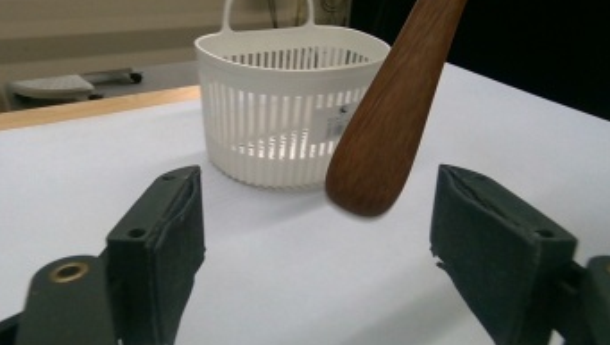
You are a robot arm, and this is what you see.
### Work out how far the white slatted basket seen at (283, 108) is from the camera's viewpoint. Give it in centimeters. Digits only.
27.0

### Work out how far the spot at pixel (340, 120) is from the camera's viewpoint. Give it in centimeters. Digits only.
29.2

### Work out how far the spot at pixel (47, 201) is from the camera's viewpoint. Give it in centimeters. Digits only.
27.3

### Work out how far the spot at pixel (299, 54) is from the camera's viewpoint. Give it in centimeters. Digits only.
36.9

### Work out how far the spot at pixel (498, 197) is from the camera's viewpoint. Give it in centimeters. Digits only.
8.5

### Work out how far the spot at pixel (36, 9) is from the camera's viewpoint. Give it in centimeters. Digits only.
111.9

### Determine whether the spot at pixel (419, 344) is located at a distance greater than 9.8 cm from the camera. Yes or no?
Yes

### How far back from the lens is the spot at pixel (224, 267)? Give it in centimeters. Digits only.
23.7

